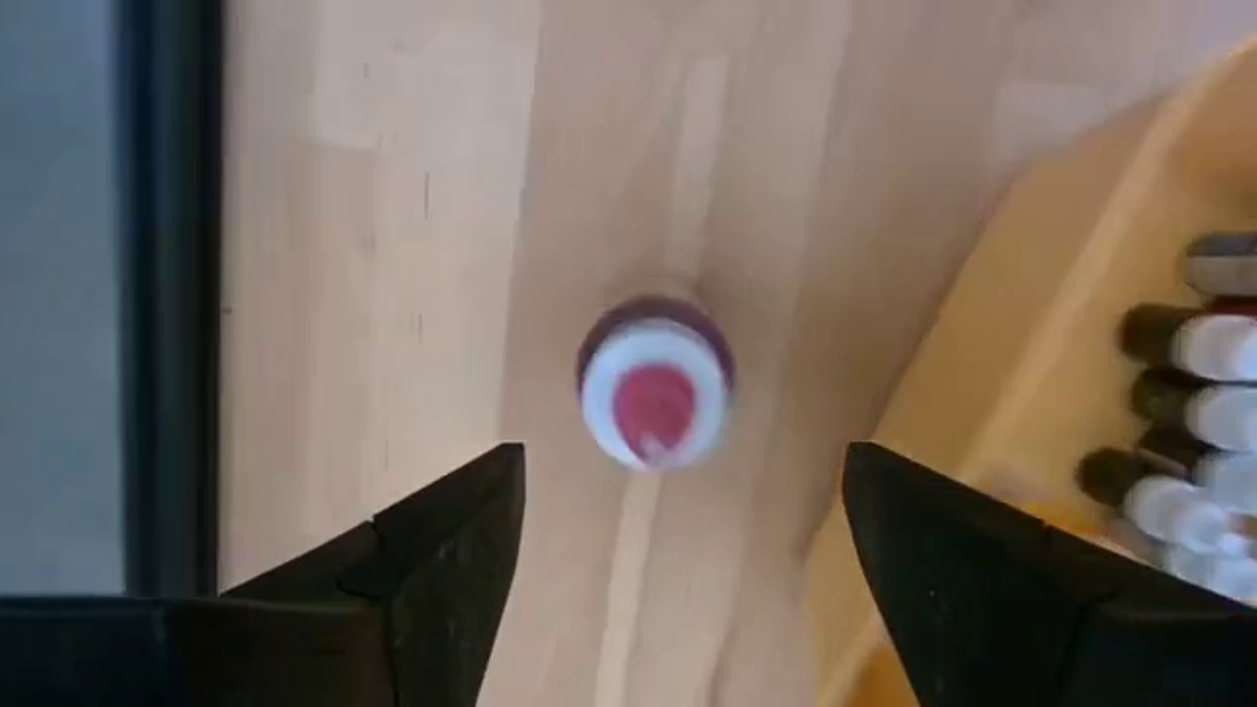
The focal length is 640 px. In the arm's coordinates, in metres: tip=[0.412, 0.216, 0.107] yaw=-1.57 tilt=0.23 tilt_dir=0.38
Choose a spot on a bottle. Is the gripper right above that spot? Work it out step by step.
Bottle: at (1181, 336)
Where the gripper would land: (693, 457)
Gap right in the image ≈ 0.140 m
Gap up in the image ≈ 0.015 m
Image right, in the arm's axes = (cos(yaw), sin(yaw)) = (cos(-1.57), sin(-1.57)) = (0.001, -1.000)
Image up, in the arm's axes = (-sin(yaw), cos(yaw)) = (1.000, 0.001)
Move = gap right * image right + gap up * image up = 0.140 * (0.001, -1.000) + 0.015 * (1.000, 0.001) = (0.015, -0.140) m
New position = tip + move = (0.412, 0.216) + (0.015, -0.140) = (0.427, 0.076) m
Length of the move = sqrt(0.015^2 + (-0.140)^2) = 0.141 m
Lined up (within 0.02 m)? 0.141 >= 0.02, so no
